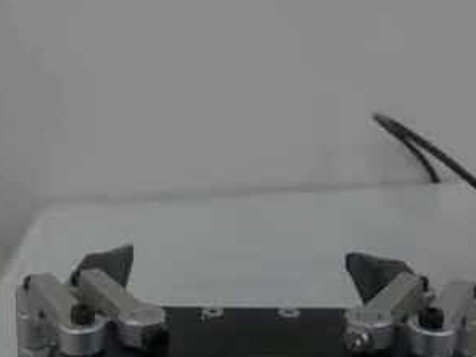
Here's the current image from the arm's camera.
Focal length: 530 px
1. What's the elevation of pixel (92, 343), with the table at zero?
It's 0.199 m up.
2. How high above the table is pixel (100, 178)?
Its height is 0.028 m.
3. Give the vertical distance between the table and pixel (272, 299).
It's 0.000 m up.
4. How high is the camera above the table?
The camera is at 0.289 m.
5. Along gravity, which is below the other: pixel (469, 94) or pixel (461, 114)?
Pixel (461, 114) is lower.
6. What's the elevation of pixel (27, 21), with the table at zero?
Its height is 0.203 m.
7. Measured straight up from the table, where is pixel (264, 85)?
It's 0.123 m up.
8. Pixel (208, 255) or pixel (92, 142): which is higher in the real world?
It's pixel (92, 142).
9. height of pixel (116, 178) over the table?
Its height is 0.027 m.
